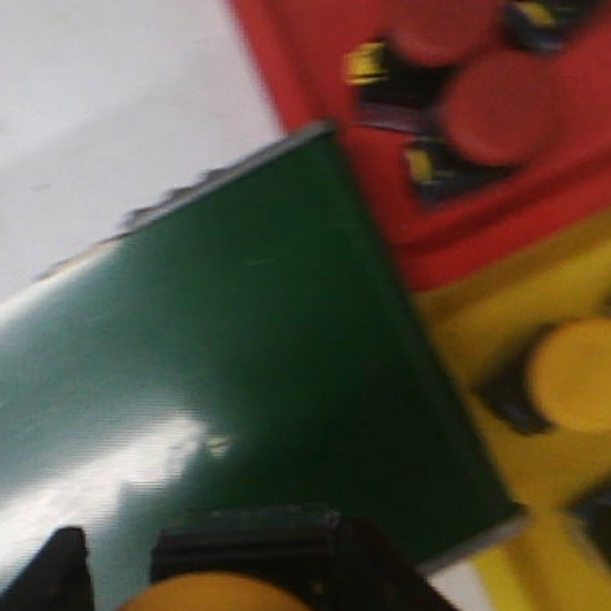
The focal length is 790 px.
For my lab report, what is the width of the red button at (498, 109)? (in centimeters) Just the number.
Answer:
3.8
